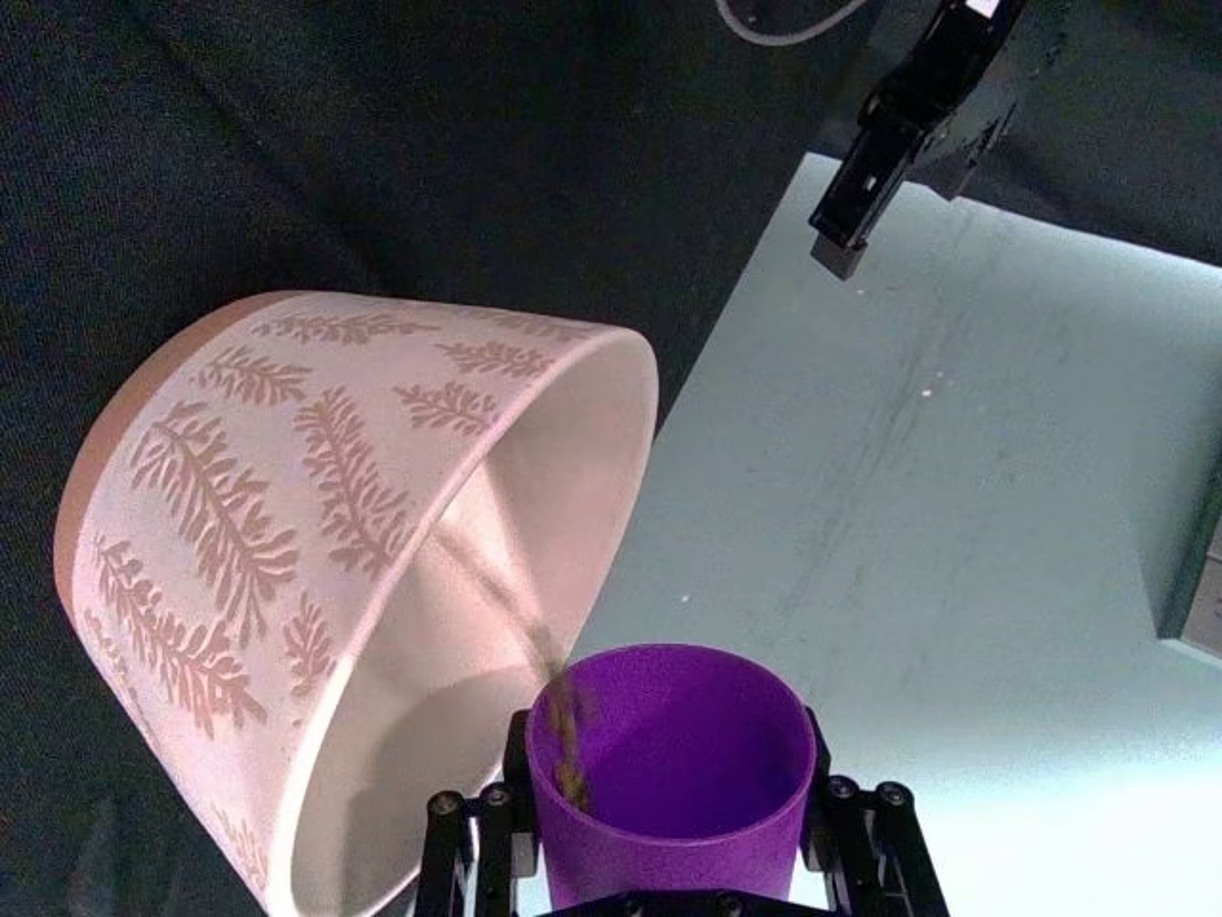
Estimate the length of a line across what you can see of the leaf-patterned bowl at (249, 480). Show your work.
Actual size ≈ 9.8 cm
Edge pixels: (180, 787), (472, 307)
Size in pixels = √((472 − 180)² + (787 − 307)²) = 562 px
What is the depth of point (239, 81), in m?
0.136
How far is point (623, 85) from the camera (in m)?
0.271
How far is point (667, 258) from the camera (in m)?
0.405
